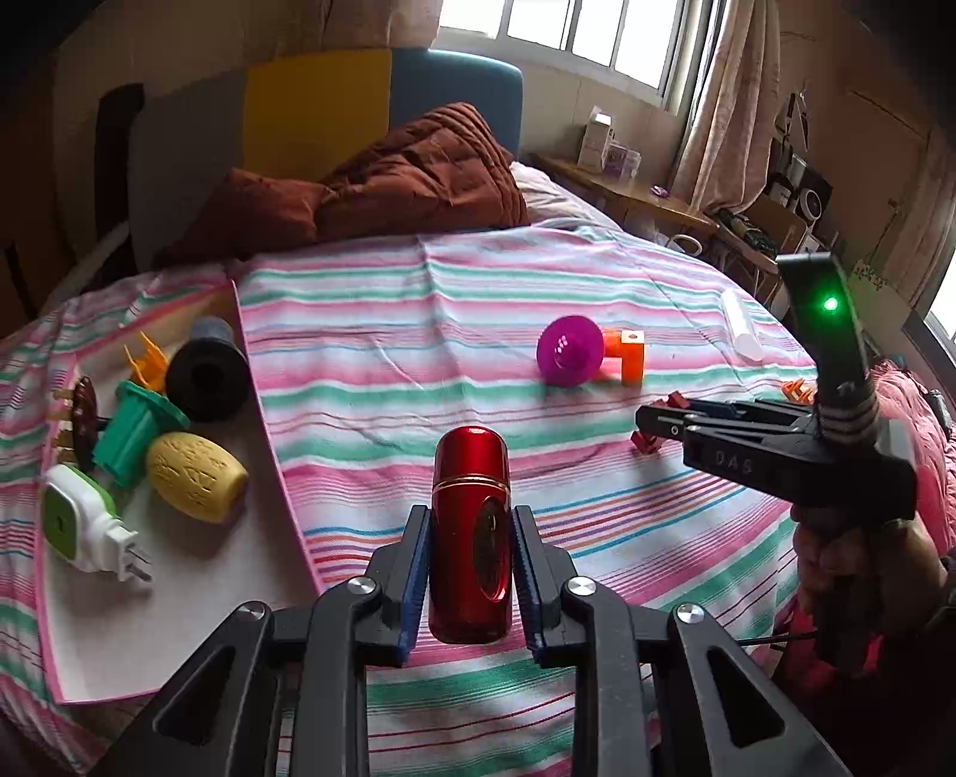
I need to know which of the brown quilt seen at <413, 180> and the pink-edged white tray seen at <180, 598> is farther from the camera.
the brown quilt

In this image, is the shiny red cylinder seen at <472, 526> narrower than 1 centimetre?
no

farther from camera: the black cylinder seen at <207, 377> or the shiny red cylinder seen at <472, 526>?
the black cylinder

